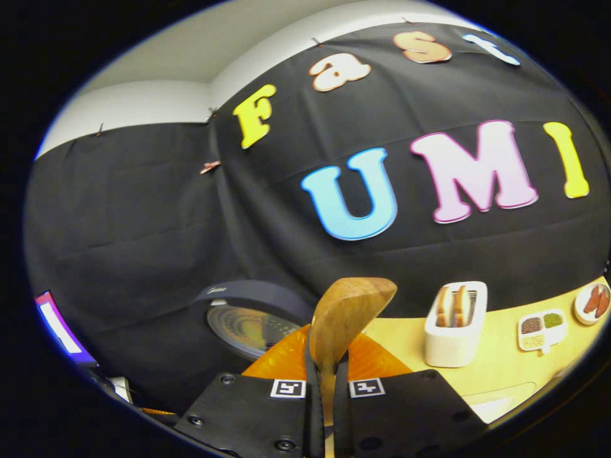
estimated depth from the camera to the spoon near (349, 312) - 7.8 cm
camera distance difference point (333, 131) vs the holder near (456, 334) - 37.9 cm
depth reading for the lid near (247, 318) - 33.3 cm
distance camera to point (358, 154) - 62.2 cm
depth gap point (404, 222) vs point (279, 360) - 50.7 cm
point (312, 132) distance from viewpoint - 70.0 cm
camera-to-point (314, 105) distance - 65.7 cm
